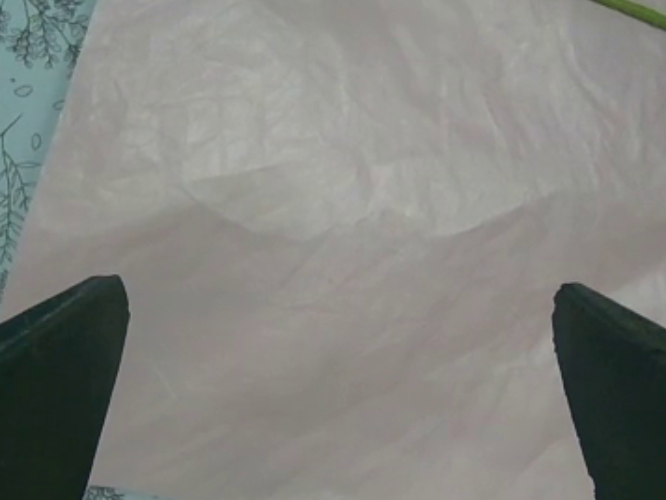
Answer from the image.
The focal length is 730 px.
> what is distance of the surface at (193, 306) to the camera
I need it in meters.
Close to 0.303 m.
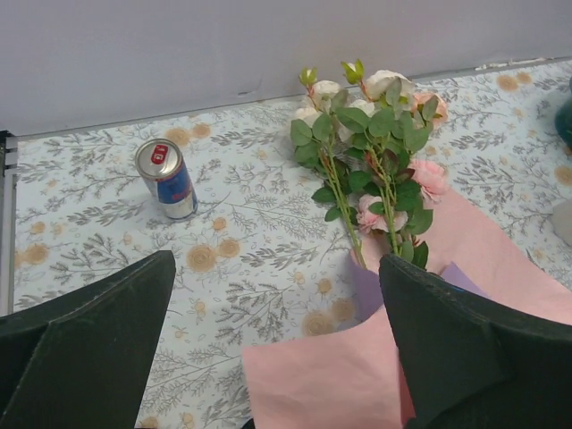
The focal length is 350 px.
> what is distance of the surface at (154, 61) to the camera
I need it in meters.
Close to 0.487 m.
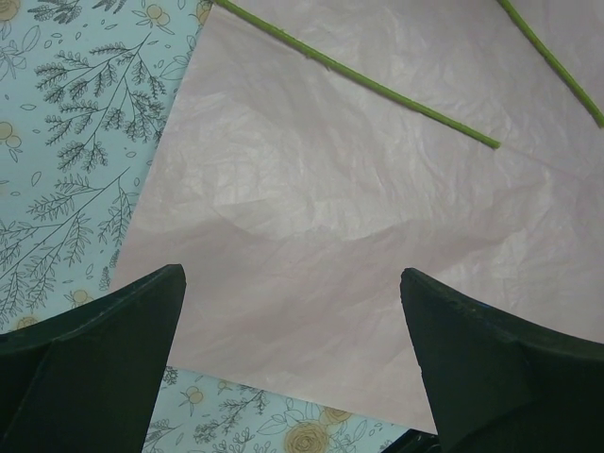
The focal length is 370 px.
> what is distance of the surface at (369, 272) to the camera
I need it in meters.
Close to 0.312 m.
